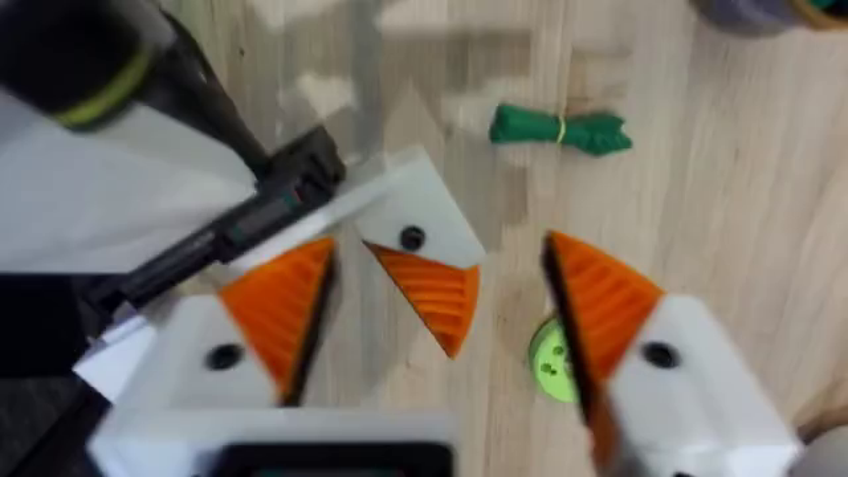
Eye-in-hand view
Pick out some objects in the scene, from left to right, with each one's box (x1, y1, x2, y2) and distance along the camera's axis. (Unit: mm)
green tied bundle: [489, 103, 632, 156], 350 mm
lime green round object: [529, 318, 576, 403], 421 mm

